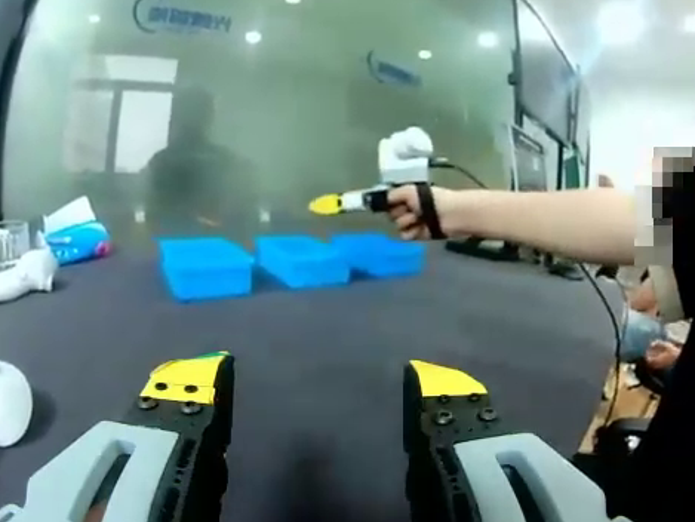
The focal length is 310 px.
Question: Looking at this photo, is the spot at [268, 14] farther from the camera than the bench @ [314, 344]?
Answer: Yes

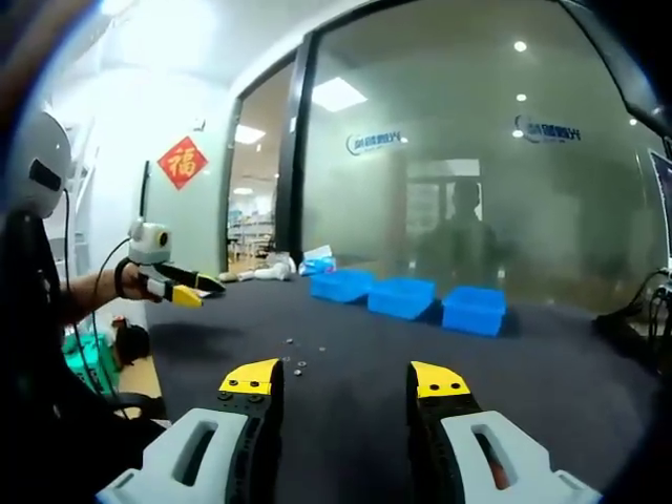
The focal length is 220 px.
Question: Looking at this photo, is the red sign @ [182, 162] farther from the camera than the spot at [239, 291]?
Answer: Yes

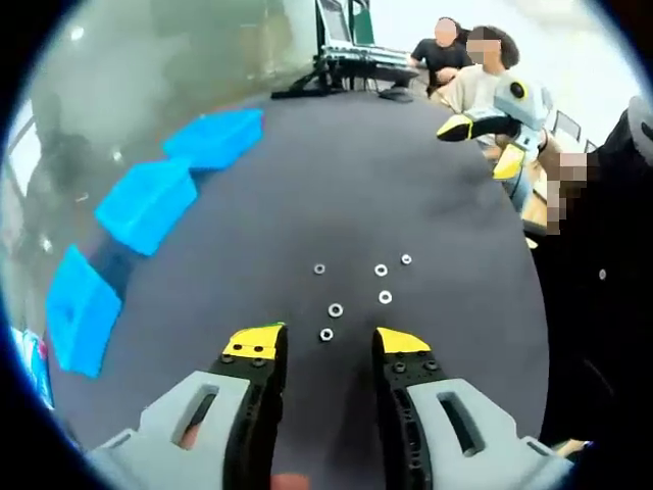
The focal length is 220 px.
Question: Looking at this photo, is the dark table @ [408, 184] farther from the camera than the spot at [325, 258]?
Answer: Yes

